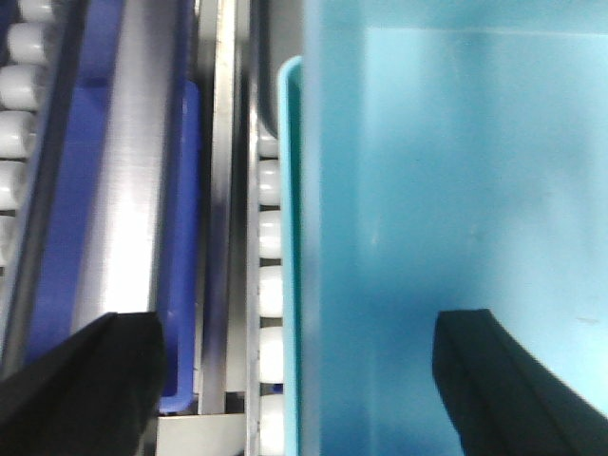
Prompt: Where along the depth axis is the bin at pixel (456, 190), counting from the camera?
a: 213 mm
b: 301 mm
Response: a

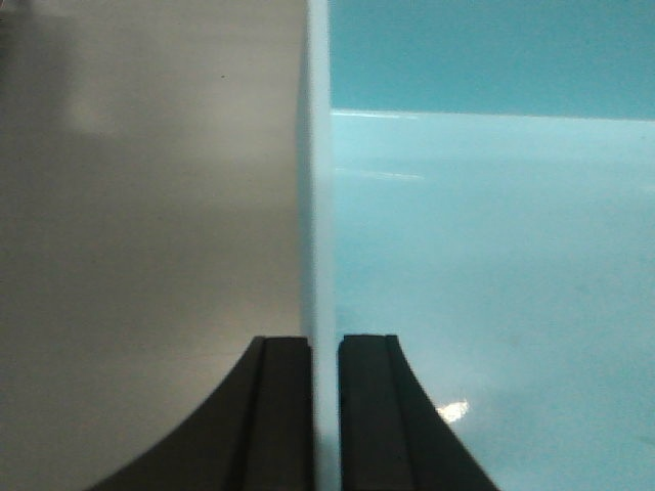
Prompt: Where along the depth axis is the pale cyan plastic rectangular tub at pixel (491, 257), counting from the camera?
a: 118 mm
b: 66 mm
c: 37 mm
d: 213 mm
Response: d

